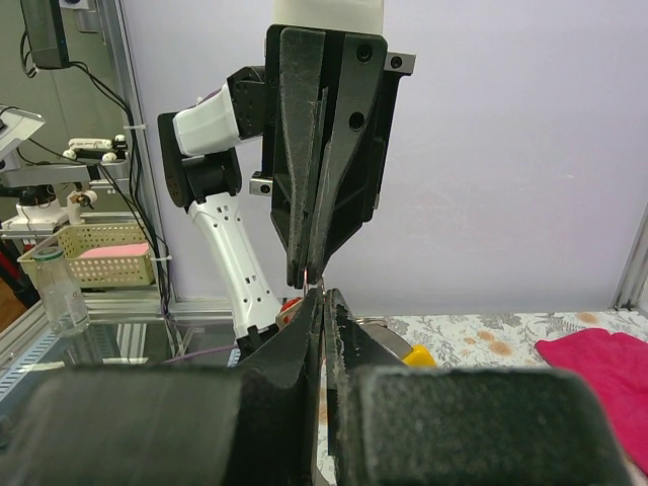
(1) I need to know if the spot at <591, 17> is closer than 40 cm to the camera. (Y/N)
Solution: N
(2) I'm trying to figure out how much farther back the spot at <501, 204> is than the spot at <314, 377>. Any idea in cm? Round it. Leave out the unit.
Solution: 72
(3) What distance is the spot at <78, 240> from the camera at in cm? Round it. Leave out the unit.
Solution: 108
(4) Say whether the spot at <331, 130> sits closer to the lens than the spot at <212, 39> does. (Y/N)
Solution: Y
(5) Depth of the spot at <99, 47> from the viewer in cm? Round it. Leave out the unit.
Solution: 66
